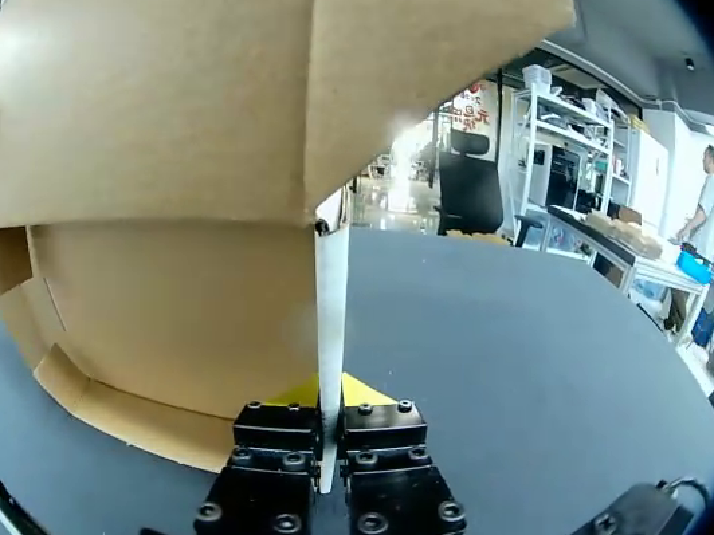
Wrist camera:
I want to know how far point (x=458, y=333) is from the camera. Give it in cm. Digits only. 24.4
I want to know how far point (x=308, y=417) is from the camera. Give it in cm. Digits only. 7.6
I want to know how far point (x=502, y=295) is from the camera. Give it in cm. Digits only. 31.4
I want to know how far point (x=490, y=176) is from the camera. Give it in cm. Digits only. 165.7
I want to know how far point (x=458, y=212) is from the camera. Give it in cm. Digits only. 156.4
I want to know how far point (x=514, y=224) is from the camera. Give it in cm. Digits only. 252.0
